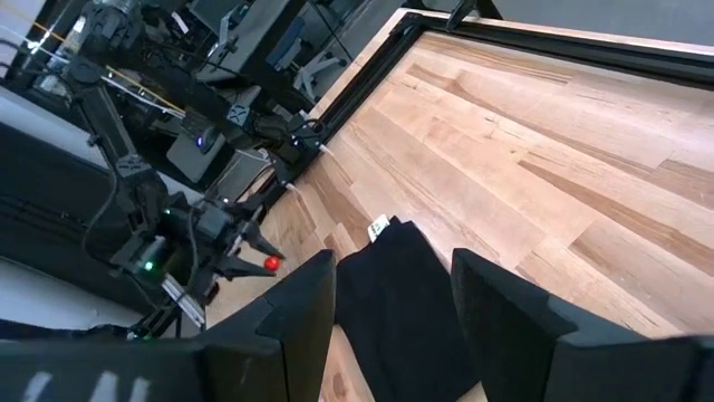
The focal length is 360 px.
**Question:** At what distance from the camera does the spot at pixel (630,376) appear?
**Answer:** 44 mm

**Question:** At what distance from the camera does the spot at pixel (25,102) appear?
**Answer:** 3100 mm

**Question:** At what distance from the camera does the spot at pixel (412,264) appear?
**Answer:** 440 mm

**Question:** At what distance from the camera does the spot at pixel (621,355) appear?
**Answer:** 45 mm

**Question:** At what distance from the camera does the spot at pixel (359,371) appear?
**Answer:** 422 mm

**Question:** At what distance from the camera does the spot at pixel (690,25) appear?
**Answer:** 1312 mm

